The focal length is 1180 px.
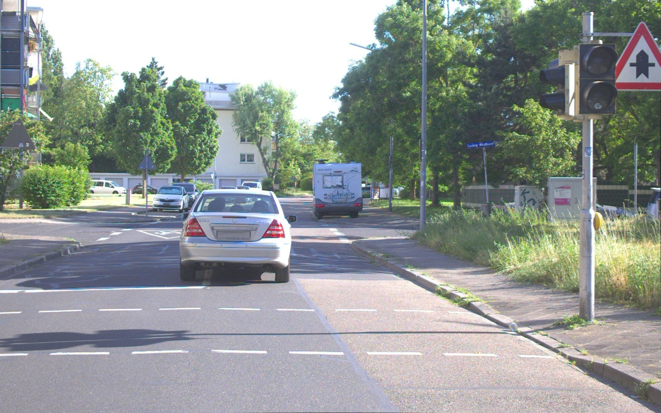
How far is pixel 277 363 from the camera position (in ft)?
33.4

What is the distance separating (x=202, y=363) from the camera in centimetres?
1001

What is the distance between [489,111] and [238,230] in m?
33.7

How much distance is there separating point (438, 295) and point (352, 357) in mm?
6877

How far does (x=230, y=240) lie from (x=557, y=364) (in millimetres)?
7187

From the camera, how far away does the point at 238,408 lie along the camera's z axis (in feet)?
26.3

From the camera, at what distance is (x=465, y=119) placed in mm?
52824

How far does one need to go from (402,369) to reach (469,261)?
45.0 ft

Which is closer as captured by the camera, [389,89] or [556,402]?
[556,402]

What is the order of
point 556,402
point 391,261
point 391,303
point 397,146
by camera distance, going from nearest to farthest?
1. point 556,402
2. point 391,303
3. point 391,261
4. point 397,146

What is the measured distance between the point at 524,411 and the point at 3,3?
183 feet

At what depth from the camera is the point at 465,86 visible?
5760 cm

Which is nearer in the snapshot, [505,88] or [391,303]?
[391,303]

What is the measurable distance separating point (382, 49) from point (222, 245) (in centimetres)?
4021

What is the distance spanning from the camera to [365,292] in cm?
1725

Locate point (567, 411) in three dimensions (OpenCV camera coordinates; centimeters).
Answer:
(169, 147, 831)

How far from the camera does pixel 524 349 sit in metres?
11.5

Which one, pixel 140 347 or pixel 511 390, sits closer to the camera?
pixel 511 390

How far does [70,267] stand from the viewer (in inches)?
870

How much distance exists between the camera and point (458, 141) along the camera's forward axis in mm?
49656

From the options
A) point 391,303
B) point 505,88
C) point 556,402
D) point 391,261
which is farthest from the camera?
point 505,88

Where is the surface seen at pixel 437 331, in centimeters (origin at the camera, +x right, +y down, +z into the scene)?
(118, 139, 1273)

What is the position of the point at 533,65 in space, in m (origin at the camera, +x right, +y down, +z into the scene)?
(8.48, -5.62, 48.80)
